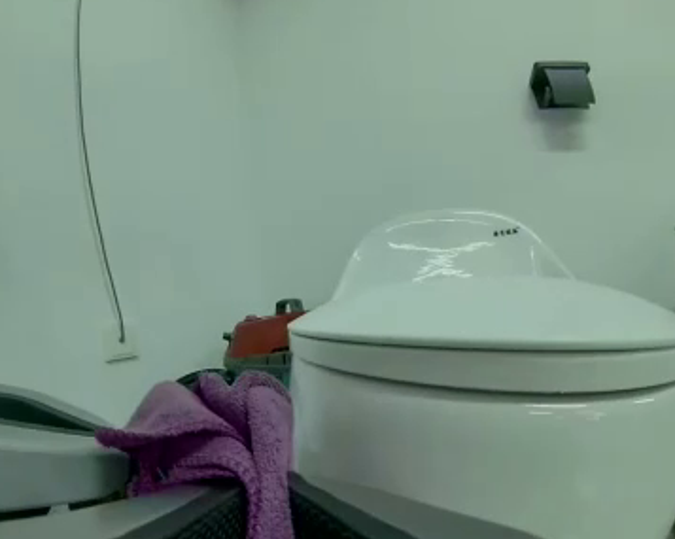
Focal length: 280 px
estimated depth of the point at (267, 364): 23 in
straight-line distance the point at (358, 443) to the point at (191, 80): 47 in
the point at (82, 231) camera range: 18 in
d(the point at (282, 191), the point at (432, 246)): 28 in
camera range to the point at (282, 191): 44 in
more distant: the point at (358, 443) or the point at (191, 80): the point at (191, 80)
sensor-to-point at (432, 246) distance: 23 in
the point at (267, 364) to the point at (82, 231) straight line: 20 in
